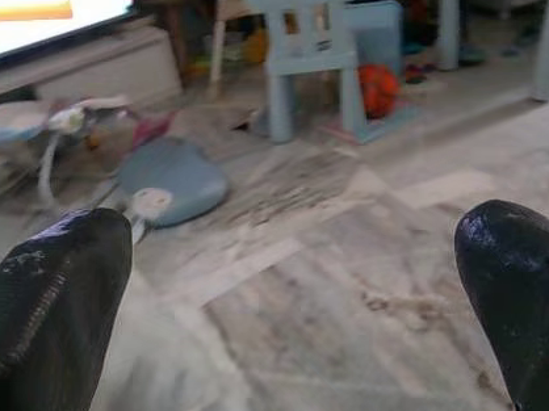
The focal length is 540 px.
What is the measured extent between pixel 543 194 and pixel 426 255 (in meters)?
0.389

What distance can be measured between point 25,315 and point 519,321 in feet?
0.228

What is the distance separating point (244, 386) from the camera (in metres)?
1.056

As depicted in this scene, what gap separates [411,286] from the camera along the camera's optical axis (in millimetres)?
1212

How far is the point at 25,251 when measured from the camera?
7.6cm

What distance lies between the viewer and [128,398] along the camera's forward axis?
107.2cm

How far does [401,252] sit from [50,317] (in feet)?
4.236

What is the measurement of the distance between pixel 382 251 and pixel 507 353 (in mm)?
1260

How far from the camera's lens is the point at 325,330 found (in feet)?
3.757

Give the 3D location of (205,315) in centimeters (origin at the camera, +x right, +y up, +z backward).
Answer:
(-15.8, -25.3, -122.8)

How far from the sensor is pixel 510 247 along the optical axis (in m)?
0.085

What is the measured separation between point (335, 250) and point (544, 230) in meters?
1.280

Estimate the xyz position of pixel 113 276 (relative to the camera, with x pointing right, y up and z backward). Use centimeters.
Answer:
(-2.8, -1.2, -9.2)

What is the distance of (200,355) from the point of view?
1.135 m

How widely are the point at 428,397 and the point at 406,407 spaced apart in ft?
0.152

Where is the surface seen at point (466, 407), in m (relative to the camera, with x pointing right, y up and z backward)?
(0.340, -0.358, -0.952)

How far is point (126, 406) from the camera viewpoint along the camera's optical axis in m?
1.055

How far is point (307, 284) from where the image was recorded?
1.267 metres
